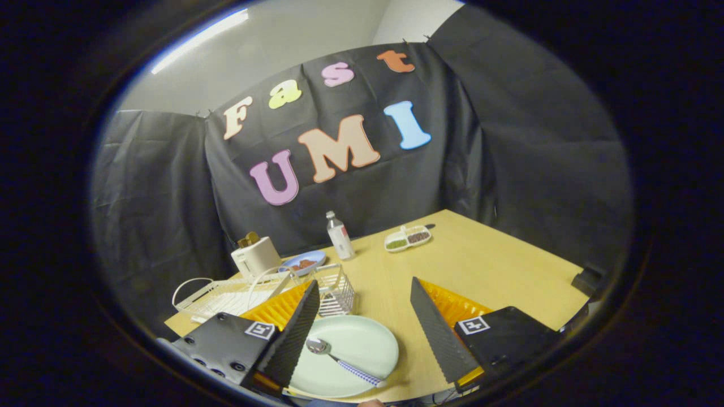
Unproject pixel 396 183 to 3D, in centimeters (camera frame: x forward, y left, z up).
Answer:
(88.9, -13.9, 15.2)

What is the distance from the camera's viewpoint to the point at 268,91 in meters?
0.888

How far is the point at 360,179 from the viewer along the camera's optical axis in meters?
0.920

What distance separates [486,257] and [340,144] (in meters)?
0.861

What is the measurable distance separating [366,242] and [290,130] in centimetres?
83.7

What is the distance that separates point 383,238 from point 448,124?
2.228 ft

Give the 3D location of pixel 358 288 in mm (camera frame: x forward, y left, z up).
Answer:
(408, 22, -213)

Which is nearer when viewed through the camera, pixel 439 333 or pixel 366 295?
pixel 439 333

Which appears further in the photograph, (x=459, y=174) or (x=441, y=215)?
(x=459, y=174)

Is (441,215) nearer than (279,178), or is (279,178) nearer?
(441,215)

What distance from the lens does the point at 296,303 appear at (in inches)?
4.04

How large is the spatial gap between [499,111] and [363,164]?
73.7 cm

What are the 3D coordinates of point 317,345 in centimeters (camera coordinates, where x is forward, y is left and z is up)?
(21.1, 8.0, -24.9)

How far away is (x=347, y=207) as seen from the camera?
0.964m

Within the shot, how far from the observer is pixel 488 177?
0.735 m

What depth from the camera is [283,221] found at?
101.7 centimetres

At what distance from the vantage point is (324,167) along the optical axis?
93.0 centimetres

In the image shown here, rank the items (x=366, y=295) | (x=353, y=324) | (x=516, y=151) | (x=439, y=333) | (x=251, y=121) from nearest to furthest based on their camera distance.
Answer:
1. (x=439, y=333)
2. (x=353, y=324)
3. (x=366, y=295)
4. (x=516, y=151)
5. (x=251, y=121)

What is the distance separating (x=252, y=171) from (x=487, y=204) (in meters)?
1.330

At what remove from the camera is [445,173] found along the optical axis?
80.8cm

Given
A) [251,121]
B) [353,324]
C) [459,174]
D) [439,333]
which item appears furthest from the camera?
[251,121]

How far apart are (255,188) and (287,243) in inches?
17.29

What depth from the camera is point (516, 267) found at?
25.6 centimetres
